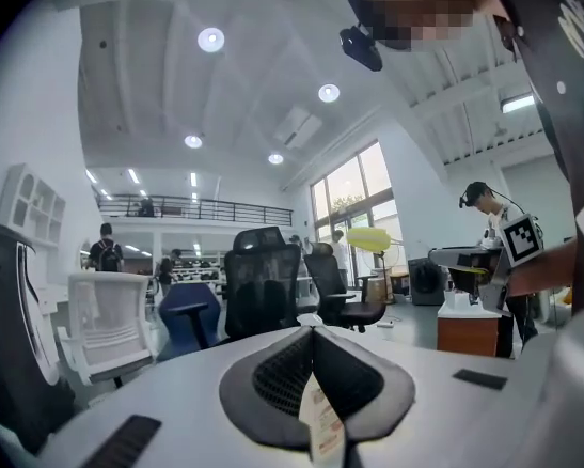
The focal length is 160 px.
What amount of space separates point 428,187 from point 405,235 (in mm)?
1183

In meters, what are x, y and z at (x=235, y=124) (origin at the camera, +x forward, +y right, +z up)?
(4.285, -1.730, 3.259)

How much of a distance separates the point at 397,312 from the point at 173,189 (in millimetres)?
7035

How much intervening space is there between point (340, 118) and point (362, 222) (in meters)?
3.186

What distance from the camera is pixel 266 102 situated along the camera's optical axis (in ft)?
12.300

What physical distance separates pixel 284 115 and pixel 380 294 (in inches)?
209.96

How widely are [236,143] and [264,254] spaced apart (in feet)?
17.423

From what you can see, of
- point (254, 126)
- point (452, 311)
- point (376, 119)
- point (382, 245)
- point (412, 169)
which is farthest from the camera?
point (254, 126)

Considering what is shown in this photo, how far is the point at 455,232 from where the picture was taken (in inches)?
85.76

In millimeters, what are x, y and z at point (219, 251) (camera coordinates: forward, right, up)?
(5552, -2599, -600)

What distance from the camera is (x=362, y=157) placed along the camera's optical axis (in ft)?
14.893

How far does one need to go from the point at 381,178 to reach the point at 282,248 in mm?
4184

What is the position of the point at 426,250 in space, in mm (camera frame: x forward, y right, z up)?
(2664, 2781, -304)

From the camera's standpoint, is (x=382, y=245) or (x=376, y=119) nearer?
(x=382, y=245)

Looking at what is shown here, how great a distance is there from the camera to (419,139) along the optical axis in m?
1.585

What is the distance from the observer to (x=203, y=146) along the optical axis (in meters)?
4.783

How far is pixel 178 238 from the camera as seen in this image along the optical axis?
15.895 ft

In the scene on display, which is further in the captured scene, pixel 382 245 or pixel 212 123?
pixel 212 123

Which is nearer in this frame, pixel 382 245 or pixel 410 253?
pixel 382 245

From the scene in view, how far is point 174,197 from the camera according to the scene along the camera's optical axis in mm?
4829

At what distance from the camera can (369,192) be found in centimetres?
430.2

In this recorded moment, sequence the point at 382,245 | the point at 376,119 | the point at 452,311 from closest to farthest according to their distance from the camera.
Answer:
the point at 382,245, the point at 452,311, the point at 376,119

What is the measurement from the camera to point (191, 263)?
4.920m
